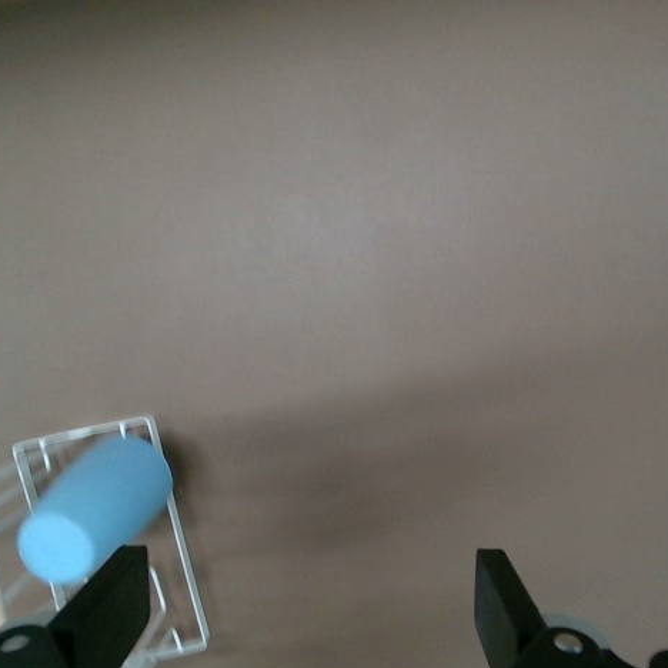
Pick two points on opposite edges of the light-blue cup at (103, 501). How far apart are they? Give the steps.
True size ≈ 12.3 cm
Opposite edges: (32, 573), (155, 449)
Size in the image = √((155 − 32)² + (573 − 449)²) = 175 px
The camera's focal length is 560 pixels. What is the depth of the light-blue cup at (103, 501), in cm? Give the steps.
Distance = focal length × true size / size in the image = 560 × 12.3 / 175 = 39.4 cm
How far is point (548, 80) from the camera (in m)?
0.487
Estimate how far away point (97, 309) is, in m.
0.507
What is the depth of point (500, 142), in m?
0.492
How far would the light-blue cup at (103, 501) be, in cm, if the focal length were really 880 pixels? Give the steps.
Distance = focal length × true size / size in the image = 880 × 12.3 / 175 = 61.9 cm
